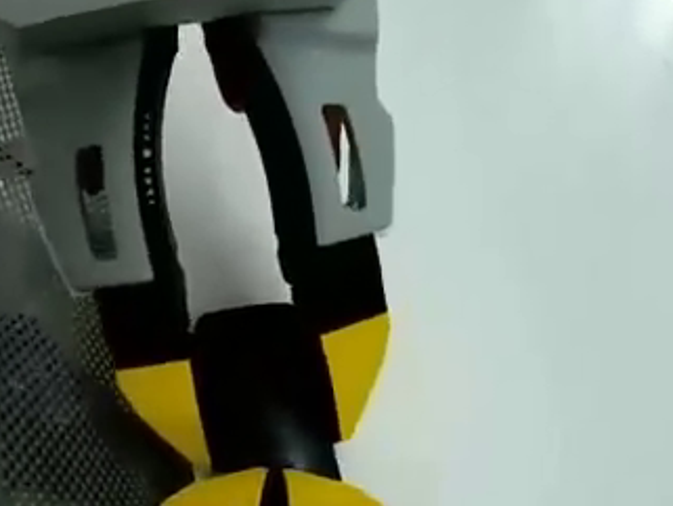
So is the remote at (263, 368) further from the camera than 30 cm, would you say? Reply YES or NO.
NO
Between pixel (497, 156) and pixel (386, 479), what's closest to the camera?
pixel (386, 479)
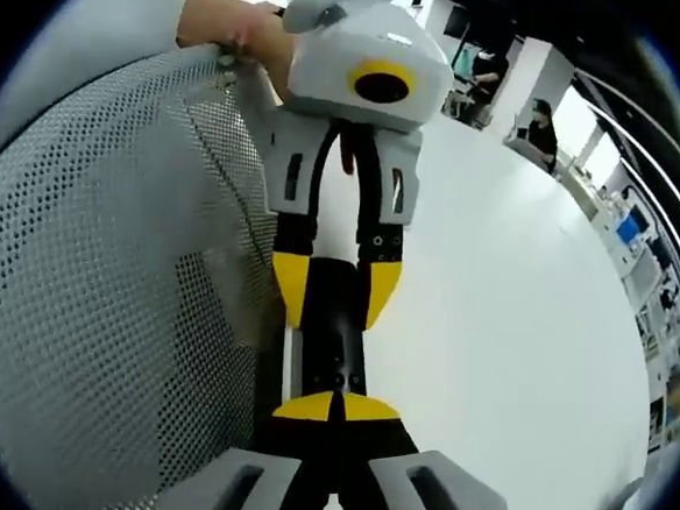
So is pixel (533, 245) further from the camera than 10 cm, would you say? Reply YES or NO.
YES
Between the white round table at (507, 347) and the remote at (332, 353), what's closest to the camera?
the remote
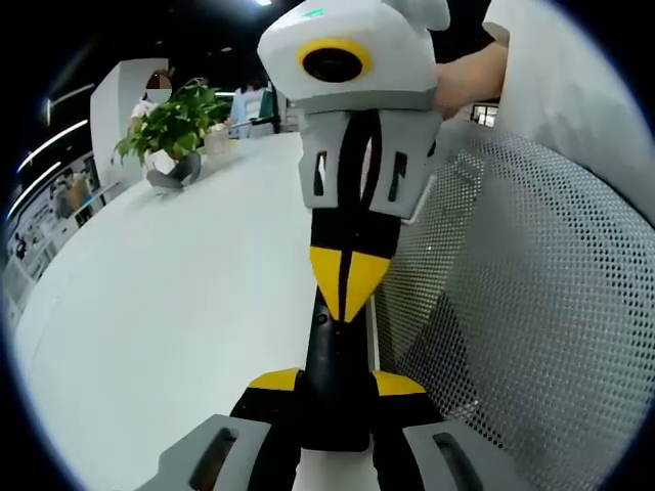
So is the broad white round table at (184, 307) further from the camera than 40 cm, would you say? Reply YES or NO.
NO
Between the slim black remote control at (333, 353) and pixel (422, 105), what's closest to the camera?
pixel (422, 105)
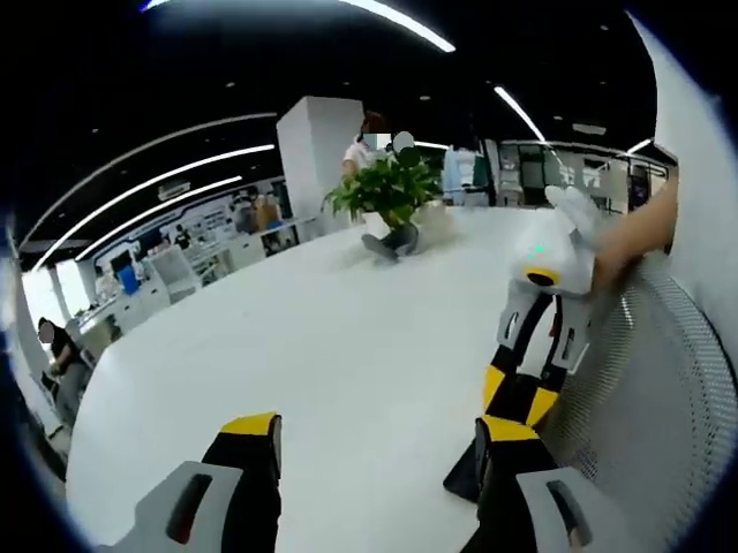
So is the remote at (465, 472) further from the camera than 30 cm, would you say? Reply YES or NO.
NO
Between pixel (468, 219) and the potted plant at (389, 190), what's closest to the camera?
the potted plant at (389, 190)
